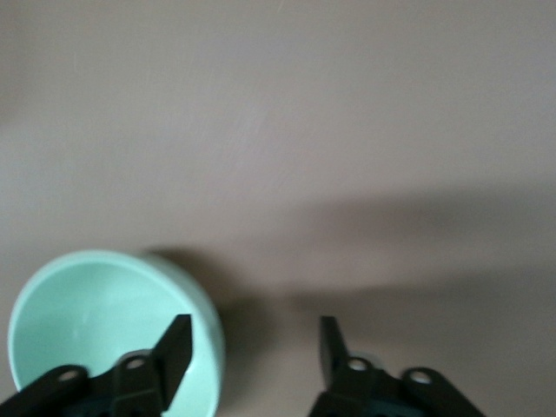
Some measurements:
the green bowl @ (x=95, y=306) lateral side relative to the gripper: left
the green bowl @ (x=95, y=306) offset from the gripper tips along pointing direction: 8 cm
